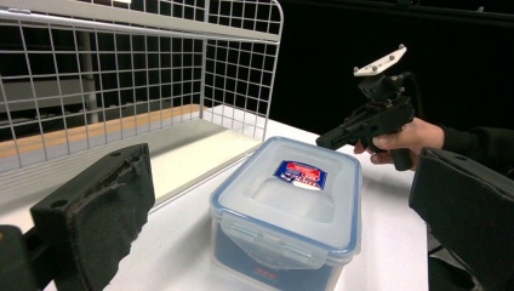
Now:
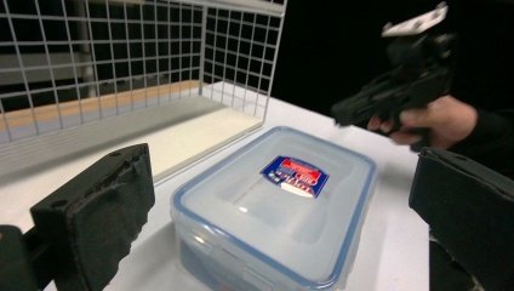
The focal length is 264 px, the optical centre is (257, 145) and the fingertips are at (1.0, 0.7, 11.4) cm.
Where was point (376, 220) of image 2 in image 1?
[366, 218]
